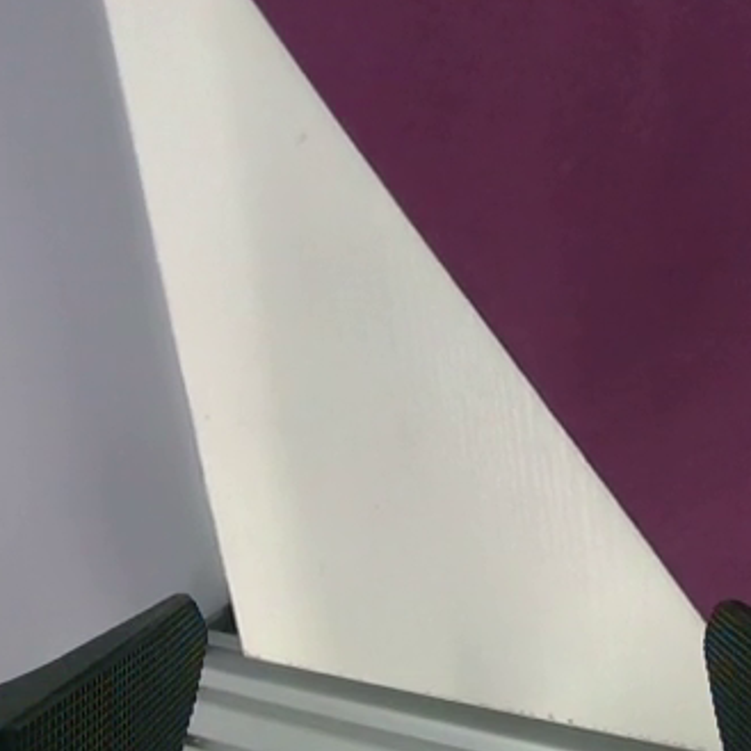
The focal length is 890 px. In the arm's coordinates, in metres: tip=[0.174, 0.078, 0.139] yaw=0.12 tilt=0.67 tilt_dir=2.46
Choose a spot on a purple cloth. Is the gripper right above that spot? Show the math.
Purple cloth: at (701, 167)
Going straight down, the gripper lands at: (671, 410)
Error right in the picture ≈ 0.003 m
Error up in the picture ≈ 0.065 m
Picture right, in the arm's axes = (cos(yaw), sin(yaw)) = (cos(0.12), sin(0.12)) = (0.993, 0.120)
Picture up, in the arm's axes = (-sin(yaw), cos(yaw)) = (-0.120, 0.993)
Move = error right * picture right + error up * picture up = 0.003 * (0.993, 0.120) + 0.065 * (-0.120, 0.993) = (-0.005, 0.065) m
Target = tip + move = (0.174, 0.078) + (-0.005, 0.065) = (0.169, 0.143) m
Length of the move = sqrt((-0.005)^2 + 0.065^2) = 0.065 m
Lined up (within 0.02 m)? 0.065 >= 0.02, so no
